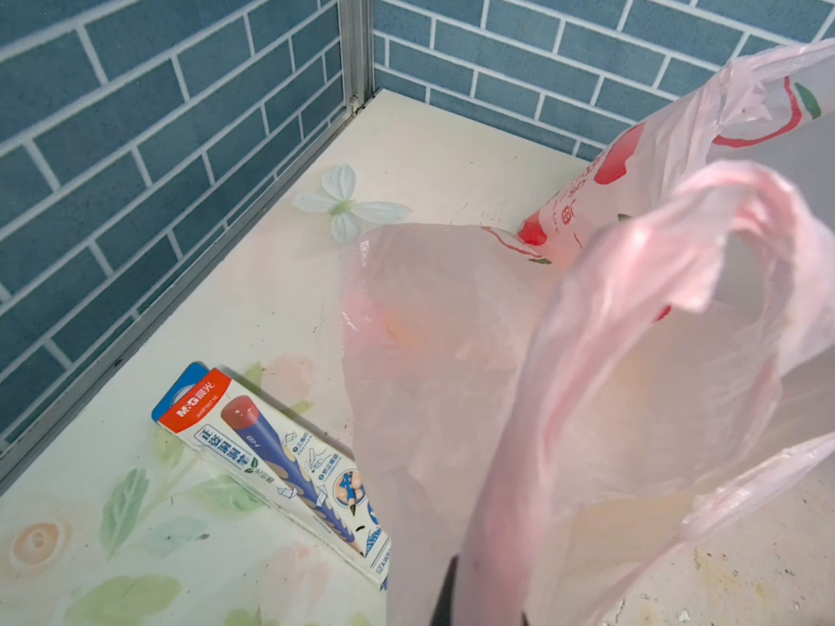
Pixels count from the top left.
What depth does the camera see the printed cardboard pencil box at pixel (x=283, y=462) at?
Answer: 0.298m.
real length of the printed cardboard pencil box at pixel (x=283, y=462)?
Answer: 0.186m.
